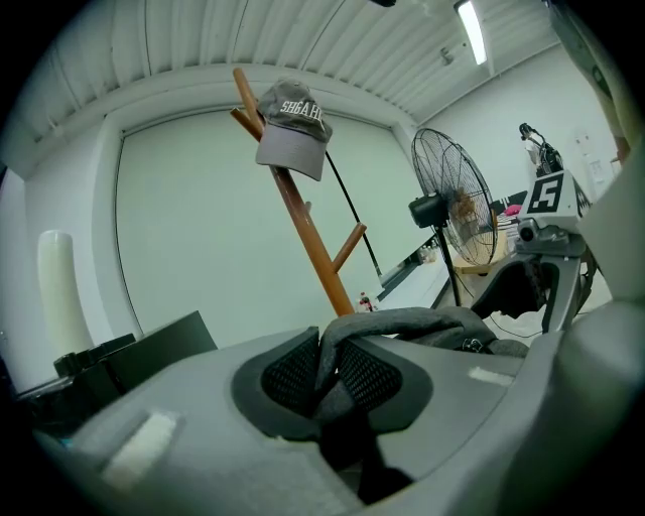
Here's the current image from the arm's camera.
Taking depth into account, the point at (277, 121) and the grey cap at (292, 125) are 30 mm apart.
Between the grey cap at (292, 125) and the point at (279, 226), the nearer to the camera turns out to be the grey cap at (292, 125).
The point at (222, 278) lies at roughly 769 mm from the camera.
When the point at (345, 364) and the point at (277, 121) are compared by camera distance, the farther is the point at (277, 121).
As for the point at (202, 327) and the point at (377, 209), the farther away is the point at (377, 209).
The estimated depth of the point at (396, 144) from the camera is 2083 mm.
